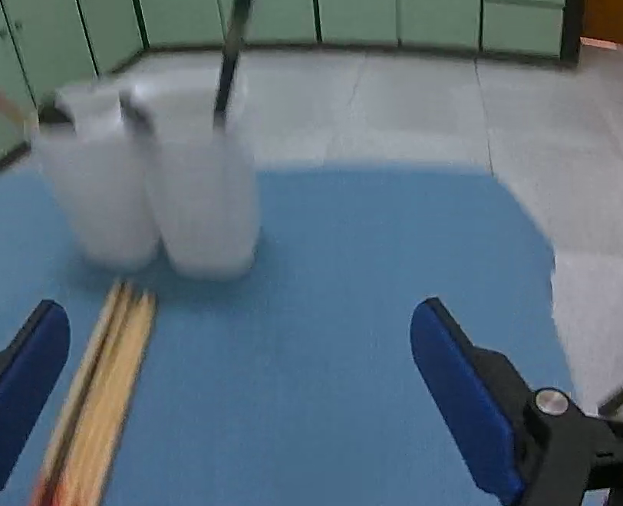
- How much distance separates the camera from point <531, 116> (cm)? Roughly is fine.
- Depth: 150 cm.
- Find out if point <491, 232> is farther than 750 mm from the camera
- Nope
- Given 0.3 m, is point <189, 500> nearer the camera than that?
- Yep
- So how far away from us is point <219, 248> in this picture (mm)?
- Around 312 mm.
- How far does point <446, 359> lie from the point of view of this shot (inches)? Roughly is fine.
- Roughly 4 in.
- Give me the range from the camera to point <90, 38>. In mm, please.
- Looks like 1759 mm.
